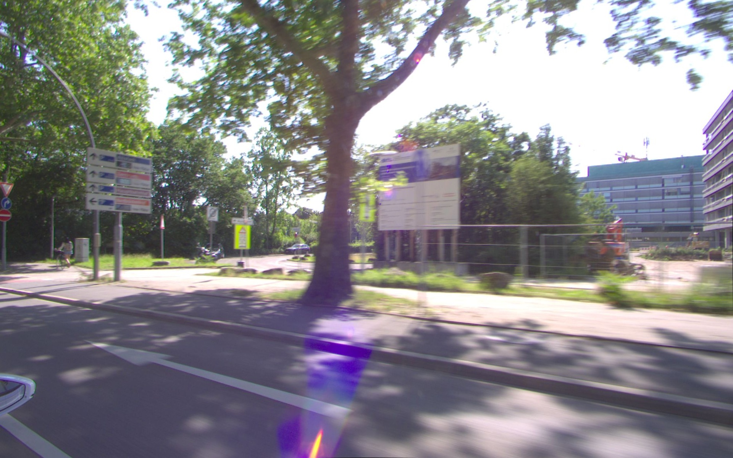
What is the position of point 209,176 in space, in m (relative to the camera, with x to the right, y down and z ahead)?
(-16.81, -6.09, 40.09)

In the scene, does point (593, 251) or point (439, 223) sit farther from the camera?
point (593, 251)

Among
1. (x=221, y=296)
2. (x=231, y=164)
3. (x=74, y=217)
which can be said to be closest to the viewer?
(x=221, y=296)

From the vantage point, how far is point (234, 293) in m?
10.1

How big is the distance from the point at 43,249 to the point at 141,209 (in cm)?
2136

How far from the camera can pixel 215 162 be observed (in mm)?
38121

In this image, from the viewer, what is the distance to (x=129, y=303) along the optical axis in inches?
358

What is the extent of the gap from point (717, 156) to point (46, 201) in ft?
363

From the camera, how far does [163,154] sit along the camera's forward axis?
35.3 m

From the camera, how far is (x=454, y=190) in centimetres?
1950

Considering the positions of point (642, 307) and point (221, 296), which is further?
point (221, 296)

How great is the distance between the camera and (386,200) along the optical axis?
2198 cm

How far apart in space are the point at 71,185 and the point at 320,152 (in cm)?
2788

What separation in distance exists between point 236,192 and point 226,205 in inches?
338

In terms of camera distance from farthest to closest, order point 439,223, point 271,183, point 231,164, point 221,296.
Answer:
point 271,183 > point 231,164 > point 439,223 > point 221,296

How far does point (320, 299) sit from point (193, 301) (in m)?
3.23

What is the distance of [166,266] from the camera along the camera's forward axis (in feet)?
70.0

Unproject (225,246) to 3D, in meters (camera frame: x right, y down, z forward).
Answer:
(-16.60, 1.21, 44.12)

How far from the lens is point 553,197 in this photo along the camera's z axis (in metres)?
20.3

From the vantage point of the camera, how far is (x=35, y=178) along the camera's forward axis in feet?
87.1

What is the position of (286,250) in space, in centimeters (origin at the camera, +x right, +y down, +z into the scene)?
(-1195, 204, 5559)

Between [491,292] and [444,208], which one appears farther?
[444,208]

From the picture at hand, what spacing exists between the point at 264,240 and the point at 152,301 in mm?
44092
